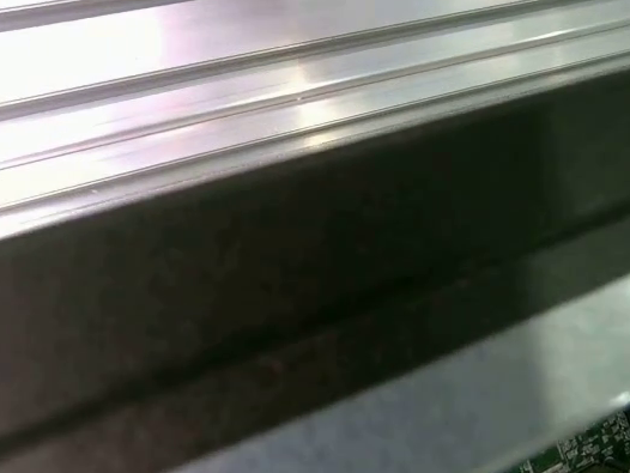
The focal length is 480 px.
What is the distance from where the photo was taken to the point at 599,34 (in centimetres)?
25.3

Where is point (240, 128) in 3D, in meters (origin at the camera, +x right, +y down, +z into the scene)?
(-0.032, -0.046, 0.201)

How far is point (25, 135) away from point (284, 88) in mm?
107

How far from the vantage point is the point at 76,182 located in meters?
0.18

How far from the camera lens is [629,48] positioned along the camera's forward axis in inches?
10.01

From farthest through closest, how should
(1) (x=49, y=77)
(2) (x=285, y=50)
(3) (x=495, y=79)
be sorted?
(3) (x=495, y=79), (2) (x=285, y=50), (1) (x=49, y=77)

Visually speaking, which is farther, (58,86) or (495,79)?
(495,79)

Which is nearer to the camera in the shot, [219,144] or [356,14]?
[219,144]

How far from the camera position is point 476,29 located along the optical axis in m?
0.24

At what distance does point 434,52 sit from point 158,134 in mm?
135

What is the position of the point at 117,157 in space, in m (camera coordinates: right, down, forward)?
(-0.079, -0.032, 0.187)

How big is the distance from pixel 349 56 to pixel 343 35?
0.01 meters

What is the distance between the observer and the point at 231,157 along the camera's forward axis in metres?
0.20

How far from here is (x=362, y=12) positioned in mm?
223

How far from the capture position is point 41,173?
179mm

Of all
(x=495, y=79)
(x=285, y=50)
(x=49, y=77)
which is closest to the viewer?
(x=49, y=77)

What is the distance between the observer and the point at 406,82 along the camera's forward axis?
22.3cm

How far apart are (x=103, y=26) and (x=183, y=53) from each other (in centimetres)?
3.4

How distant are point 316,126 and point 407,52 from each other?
2.38 inches

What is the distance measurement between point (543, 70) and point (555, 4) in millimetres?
41

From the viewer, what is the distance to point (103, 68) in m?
0.19

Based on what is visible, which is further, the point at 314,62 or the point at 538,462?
the point at 314,62

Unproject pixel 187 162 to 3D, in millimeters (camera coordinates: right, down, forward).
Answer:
(-53, -31, 194)
